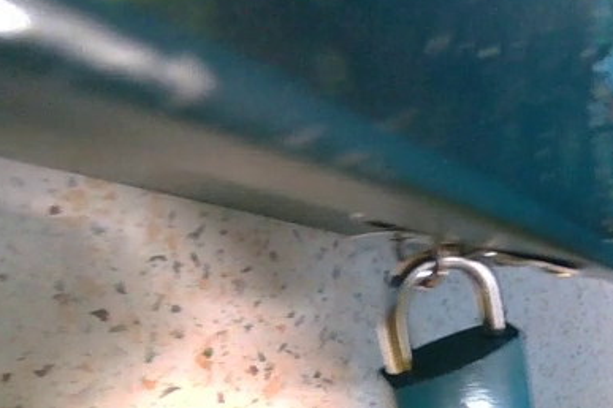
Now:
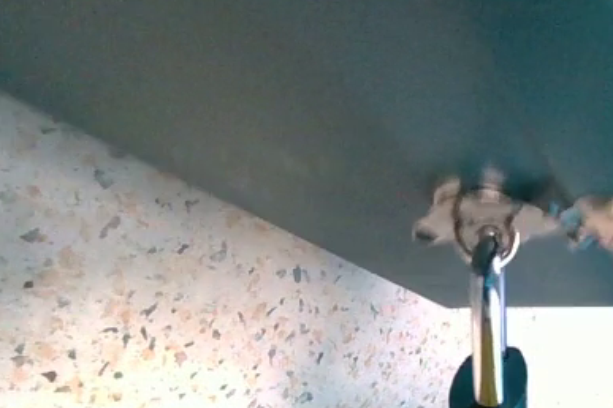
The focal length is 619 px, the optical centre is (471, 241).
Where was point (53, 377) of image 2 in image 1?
[104, 315]
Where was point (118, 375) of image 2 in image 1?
[175, 309]
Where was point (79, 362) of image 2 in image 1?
[130, 297]
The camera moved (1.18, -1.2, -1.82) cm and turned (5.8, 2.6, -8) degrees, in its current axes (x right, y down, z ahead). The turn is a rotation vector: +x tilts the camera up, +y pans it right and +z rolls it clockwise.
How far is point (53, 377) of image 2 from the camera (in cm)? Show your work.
Same point in image 1: (104, 315)
Lens distortion: too large to triangulate
Depth by eye: about 11.3 cm
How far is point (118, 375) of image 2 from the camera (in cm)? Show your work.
Same point in image 1: (175, 309)
Lens distortion: small
Without the rotation = (175, 309) rotated by (-5.8, -2.6, 8) degrees = (124, 330)
Disparity in y = 330 - 375 = -45 px
Pixels from centre = 330 - 241 = 89 px
Depth = (focal length * move down - pixels from centre * move ahead) / disparity = (619 * (-1.2) - 89 * (-1.82)) / (-45) = (-742.8 - (-161.98)) / (-45) = -580.82 / (-45) = 12.9 cm
